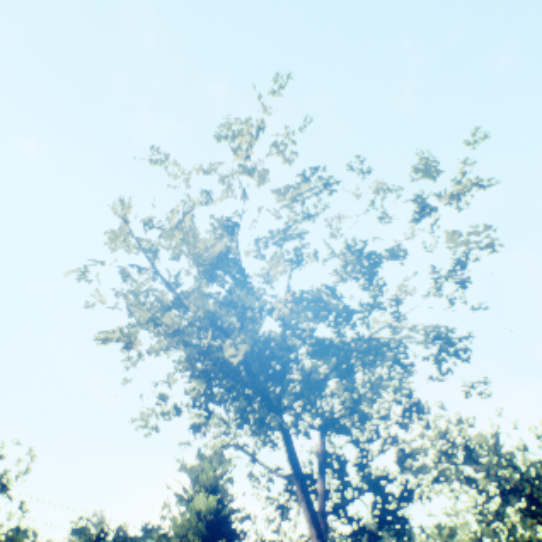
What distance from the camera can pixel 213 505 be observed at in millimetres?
30551

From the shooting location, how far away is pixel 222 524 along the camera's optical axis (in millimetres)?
30192

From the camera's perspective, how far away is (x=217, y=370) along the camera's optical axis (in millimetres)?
21963

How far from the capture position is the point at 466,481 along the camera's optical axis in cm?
4827

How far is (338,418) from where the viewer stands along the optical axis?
84.7 ft

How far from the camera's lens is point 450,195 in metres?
18.3

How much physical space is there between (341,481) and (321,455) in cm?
239

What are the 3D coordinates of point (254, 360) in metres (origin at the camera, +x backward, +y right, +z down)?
(-22.17, -0.82, 3.67)

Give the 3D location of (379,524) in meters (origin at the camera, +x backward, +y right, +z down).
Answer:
(-20.83, 3.85, 9.47)

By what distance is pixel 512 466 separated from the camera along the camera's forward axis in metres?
39.6

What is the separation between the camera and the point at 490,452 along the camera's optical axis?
41.2 metres

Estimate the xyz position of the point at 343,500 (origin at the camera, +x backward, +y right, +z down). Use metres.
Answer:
(-22.61, 2.77, 9.38)

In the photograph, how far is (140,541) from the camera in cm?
7436
